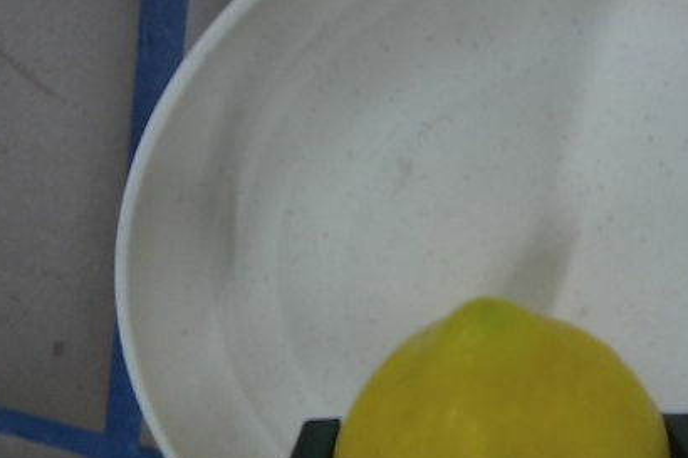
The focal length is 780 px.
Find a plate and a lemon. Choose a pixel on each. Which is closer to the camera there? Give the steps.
Plate: pixel (635, 88), depth ≈ 15.9 cm
Lemon: pixel (500, 448), depth ≈ 11.1 cm
Compare the depths: 11.1 < 15.9
Answer: lemon
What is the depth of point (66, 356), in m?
0.204
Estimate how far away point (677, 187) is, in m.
0.167
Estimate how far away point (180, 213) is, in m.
0.163
